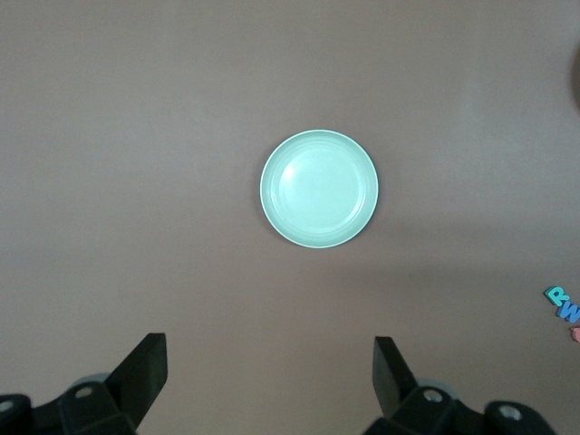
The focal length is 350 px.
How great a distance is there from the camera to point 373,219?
622 mm

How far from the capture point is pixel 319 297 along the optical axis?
2.099ft

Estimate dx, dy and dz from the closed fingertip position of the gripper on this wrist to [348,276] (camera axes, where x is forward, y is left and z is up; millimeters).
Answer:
(470, -111, -38)

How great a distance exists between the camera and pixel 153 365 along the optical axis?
0.14 m

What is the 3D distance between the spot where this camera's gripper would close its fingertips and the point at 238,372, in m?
0.55

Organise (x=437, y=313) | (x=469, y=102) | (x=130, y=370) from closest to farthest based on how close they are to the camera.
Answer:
(x=130, y=370), (x=469, y=102), (x=437, y=313)

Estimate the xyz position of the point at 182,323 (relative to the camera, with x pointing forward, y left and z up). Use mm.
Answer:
(651, 205, -191)

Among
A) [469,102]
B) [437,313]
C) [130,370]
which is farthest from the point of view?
[437,313]

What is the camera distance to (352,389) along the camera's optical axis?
0.66 meters

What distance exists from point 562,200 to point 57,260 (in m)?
0.92

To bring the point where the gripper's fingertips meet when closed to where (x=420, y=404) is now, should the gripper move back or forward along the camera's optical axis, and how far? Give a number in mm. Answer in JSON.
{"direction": "back", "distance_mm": 63}

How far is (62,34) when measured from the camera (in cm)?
60.0

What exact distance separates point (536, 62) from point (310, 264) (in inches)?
20.28

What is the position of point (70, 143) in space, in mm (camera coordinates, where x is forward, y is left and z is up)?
(619, 396, 138)

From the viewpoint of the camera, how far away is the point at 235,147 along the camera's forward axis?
2.015 ft

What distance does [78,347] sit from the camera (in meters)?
0.66

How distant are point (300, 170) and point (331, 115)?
109mm

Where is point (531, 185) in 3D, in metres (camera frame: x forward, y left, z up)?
(0.610, -0.418, 0.063)

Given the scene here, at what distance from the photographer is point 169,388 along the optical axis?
665 mm

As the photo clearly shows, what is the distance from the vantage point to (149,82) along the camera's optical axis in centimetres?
60.6

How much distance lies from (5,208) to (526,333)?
981 millimetres

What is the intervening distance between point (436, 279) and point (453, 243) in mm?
72

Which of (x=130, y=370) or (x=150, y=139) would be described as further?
(x=150, y=139)

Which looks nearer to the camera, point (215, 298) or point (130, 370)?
point (130, 370)

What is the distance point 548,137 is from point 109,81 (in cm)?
76.7

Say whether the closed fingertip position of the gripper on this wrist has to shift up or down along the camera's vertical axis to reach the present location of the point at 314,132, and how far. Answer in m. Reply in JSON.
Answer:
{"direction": "up", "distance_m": 0.210}

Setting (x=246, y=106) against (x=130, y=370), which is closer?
(x=130, y=370)
